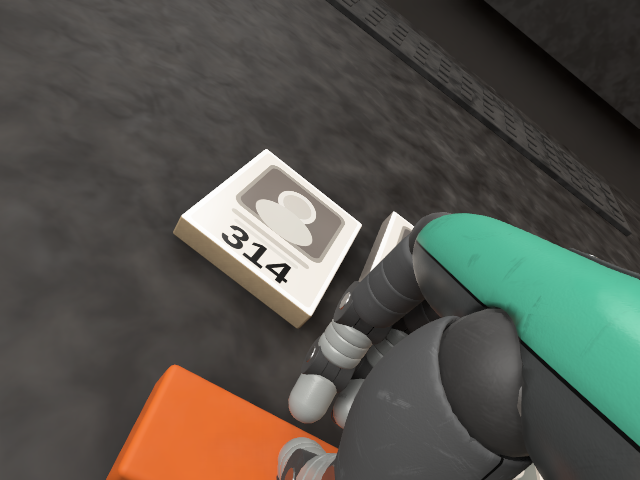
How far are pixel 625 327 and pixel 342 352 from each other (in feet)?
0.446

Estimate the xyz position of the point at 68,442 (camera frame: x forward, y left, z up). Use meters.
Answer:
(0.219, 0.124, -0.100)

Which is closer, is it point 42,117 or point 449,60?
point 42,117

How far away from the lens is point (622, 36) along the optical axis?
1342mm

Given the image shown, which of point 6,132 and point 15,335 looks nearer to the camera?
point 15,335

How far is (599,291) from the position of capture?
0.082 m

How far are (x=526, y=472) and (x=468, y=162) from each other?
537 millimetres

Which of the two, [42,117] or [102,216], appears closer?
[102,216]

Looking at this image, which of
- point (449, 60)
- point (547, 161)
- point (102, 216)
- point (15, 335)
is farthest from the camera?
point (449, 60)

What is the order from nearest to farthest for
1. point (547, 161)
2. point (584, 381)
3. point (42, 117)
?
point (584, 381), point (42, 117), point (547, 161)

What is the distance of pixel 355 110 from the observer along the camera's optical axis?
25.60 inches

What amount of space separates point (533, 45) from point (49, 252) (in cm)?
166.2

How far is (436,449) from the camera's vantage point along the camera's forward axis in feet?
0.301

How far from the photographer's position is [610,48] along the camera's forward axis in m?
1.368

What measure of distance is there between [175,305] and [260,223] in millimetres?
97

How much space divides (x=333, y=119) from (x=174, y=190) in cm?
29.6

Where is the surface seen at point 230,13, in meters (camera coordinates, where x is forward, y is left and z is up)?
(0.629, 0.127, 0.321)

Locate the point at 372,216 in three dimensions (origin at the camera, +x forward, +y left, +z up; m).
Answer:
(0.496, -0.059, 0.026)

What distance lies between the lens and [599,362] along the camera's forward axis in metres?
0.071

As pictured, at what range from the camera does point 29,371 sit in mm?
229

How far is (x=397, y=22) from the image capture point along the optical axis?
1065 millimetres

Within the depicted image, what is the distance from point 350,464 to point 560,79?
1764 mm

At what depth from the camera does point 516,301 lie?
0.092m
